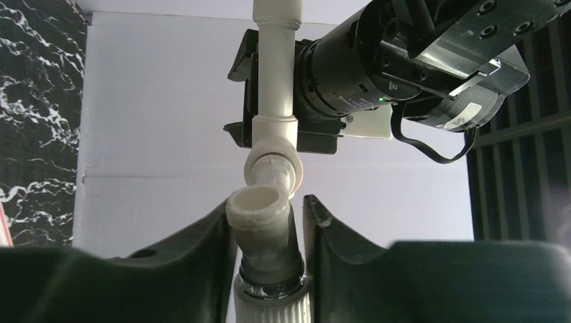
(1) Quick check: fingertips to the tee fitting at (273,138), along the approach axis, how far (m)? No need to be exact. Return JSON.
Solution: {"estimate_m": 0.05}
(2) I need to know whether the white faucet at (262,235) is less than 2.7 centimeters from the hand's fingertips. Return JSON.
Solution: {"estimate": false}
